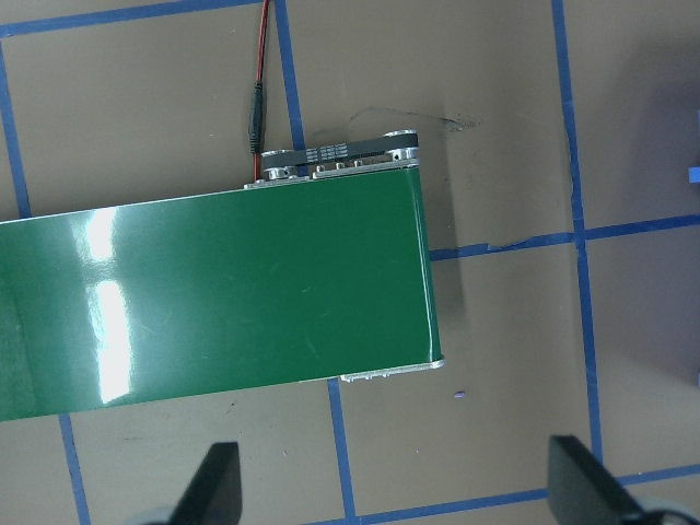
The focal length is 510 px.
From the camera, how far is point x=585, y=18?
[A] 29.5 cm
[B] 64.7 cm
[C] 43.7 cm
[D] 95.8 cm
[C]
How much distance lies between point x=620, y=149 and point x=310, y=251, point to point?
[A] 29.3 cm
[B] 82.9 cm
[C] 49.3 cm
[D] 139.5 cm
[A]
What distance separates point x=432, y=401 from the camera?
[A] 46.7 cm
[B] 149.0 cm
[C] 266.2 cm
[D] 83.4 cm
[A]
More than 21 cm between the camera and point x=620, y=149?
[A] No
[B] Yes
[B]
